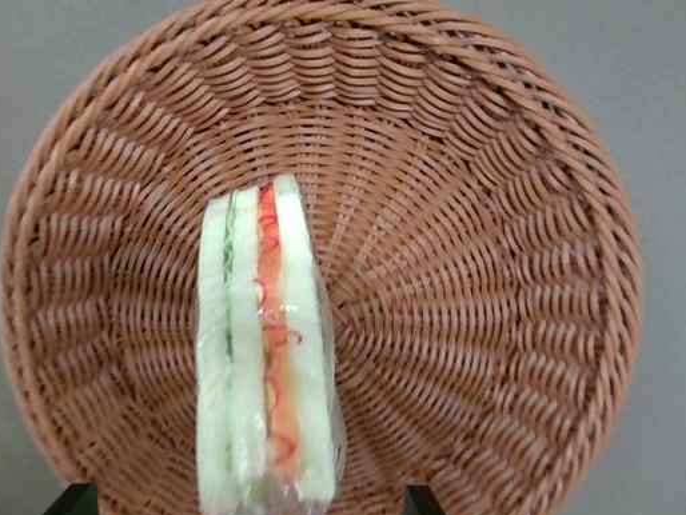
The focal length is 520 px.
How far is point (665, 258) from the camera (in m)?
0.276
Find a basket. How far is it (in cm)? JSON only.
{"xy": [490, 266], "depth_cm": 26.4}
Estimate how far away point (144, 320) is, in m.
0.283
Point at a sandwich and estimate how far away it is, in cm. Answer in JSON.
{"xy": [262, 359], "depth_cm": 19.4}
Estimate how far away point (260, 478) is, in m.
0.175
